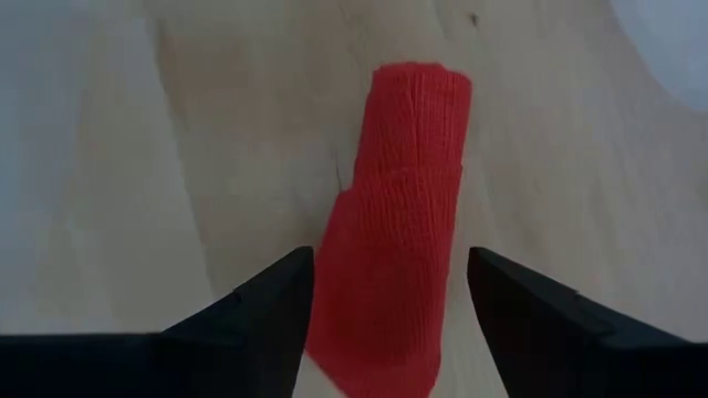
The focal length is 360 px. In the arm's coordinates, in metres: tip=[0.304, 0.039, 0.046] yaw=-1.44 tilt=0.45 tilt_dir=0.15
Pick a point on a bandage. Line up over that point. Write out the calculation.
Bandage: pixel (399, 231)
Spot straight below the gripper: (390, 259)
Gap right in the image ≈ 0.003 m
Gap up in the image ≈ 0.010 m
Image right, in the arm's axes = (cos(yaw), sin(yaw)) = (cos(-1.44), sin(-1.44)) = (0.130, -0.991)
Image up, in the arm's axes = (-sin(yaw), cos(yaw)) = (0.991, 0.130)
Move = gap right × image right + gap up × image up = 0.003 × (0.130, -0.991) + 0.010 × (0.991, 0.130) = (0.010, -0.002) m
Goal = tip + move = (0.304, 0.039) + (0.010, -0.002) = (0.314, 0.037) m
Distance to move = √(0.010² + (-0.002)²) = 0.010 m
Lined up to begin with (within 0.02 m)? 0.010 < 0.02, so yes
